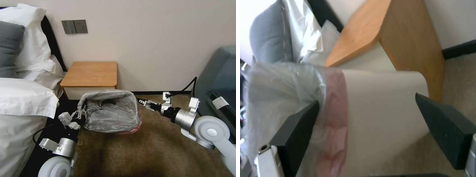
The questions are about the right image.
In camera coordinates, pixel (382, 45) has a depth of 338 mm.
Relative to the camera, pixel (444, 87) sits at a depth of 588 mm.
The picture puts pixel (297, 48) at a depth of 735 mm.
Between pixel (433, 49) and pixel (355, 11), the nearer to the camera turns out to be pixel (433, 49).
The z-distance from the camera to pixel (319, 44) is 685 mm.
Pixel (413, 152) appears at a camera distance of 551 mm.
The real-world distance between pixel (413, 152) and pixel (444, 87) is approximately 286 mm.
